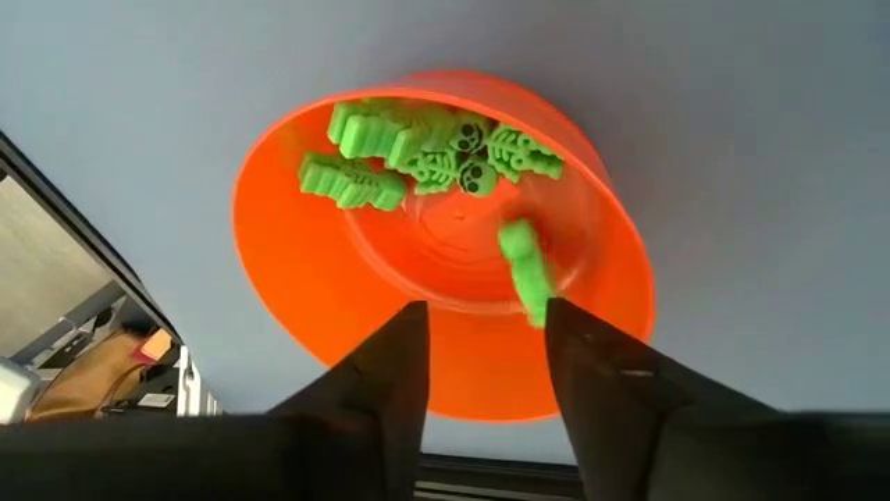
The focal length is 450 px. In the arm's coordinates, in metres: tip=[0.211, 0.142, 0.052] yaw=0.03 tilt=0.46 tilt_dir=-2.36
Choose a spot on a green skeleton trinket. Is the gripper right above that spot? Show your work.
Green skeleton trinket: at (526, 272)
Where the gripper would land: (528, 212)
Gap right in the image ≈ 0.004 m
Gap up in the image ≈ -0.015 m
Image right, in the arm's axes = (cos(yaw), sin(yaw)) = (cos(0.03), sin(0.03)) = (1.000, 0.030)
Image up, in the arm's axes = (-sin(yaw), cos(yaw)) = (-0.030, 1.000)
Move = gap right × image right + gap up × image up = 0.004 × (1.000, 0.030) + (-0.015) × (-0.030, 1.000) = (0.004, -0.015) m
Goal = tip + move = (0.211, 0.142) + (0.004, -0.015) = (0.215, 0.127) m
Length of the move = √(0.004² + (-0.015)²) = 0.016 m
Lined up (within 0.02 m)? 0.016 < 0.02, so yes
